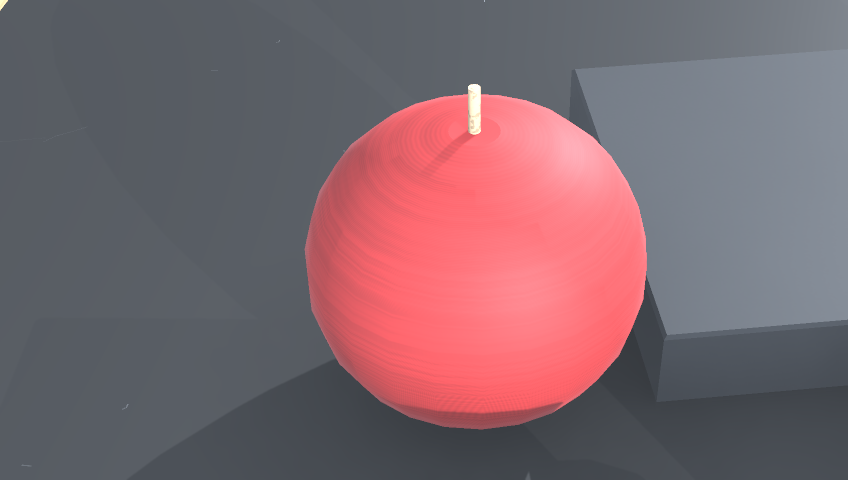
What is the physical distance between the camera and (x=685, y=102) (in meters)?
0.349

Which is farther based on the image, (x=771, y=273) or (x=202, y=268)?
(x=202, y=268)

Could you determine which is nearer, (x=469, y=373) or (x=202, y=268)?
(x=469, y=373)

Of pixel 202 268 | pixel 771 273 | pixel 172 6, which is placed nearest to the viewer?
pixel 771 273

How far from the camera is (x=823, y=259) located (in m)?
0.296

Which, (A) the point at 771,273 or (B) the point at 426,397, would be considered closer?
(B) the point at 426,397

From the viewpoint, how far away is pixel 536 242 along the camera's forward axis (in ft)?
0.805

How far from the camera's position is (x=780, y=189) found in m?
0.317

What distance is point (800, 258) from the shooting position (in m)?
0.297

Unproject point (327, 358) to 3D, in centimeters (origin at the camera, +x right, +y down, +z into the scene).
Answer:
(-2.3, 2.8, 30.6)

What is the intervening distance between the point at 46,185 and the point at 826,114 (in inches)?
8.43

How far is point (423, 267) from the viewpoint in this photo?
245mm

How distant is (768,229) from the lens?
0.305 metres

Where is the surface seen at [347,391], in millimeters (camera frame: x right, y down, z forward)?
(-18, 35, 297)

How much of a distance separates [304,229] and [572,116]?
0.085 meters

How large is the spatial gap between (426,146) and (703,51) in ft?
0.591

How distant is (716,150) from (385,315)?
0.121 metres

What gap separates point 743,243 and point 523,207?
0.079m

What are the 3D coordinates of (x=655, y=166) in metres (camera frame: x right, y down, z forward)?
(0.058, -0.019, 0.326)

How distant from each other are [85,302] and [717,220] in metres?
0.157

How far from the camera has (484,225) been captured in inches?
9.62

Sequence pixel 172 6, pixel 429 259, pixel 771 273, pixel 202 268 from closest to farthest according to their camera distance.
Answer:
pixel 429 259 → pixel 771 273 → pixel 202 268 → pixel 172 6

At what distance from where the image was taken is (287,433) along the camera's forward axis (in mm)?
287
